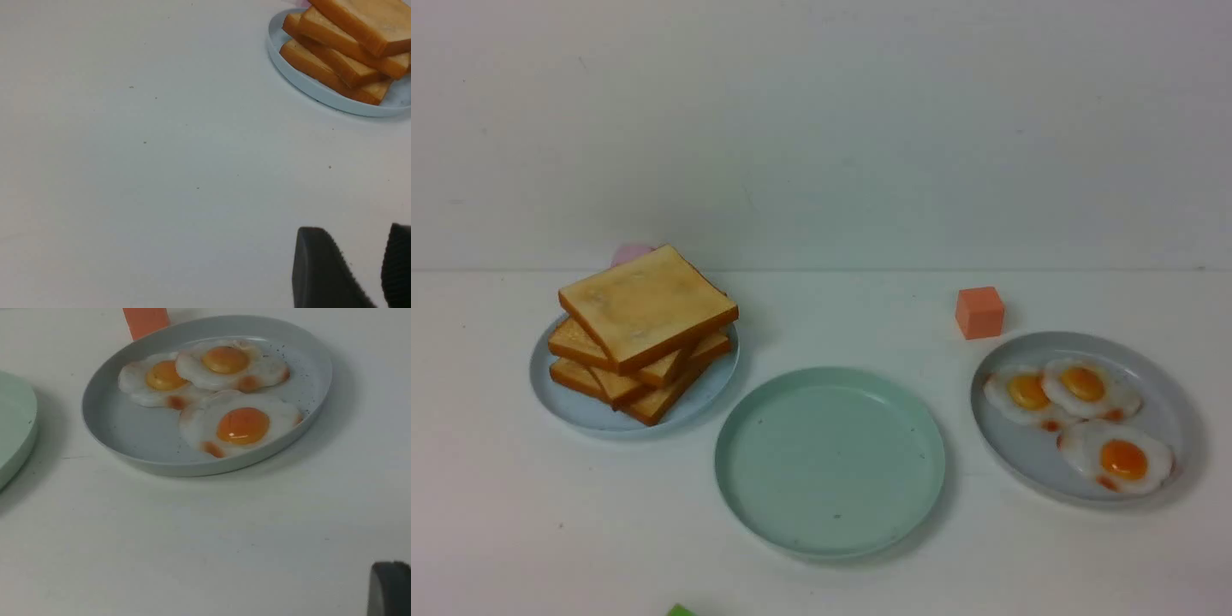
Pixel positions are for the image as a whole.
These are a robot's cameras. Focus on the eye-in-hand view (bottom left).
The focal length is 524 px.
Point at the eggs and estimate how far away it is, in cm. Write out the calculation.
Position in the image: (242, 424)
Endpoints: (184, 440), (284, 401)
Size in pixels = √((284 - 184)² + (440 - 401)²) = 107 px
True size ≈ 7.8 cm
Distance = focal length · true size / size in pixels = 524 · 7.8 / 107 = 38.2 cm
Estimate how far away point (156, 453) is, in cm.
36.5
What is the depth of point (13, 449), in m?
0.388
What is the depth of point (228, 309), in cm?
51.2
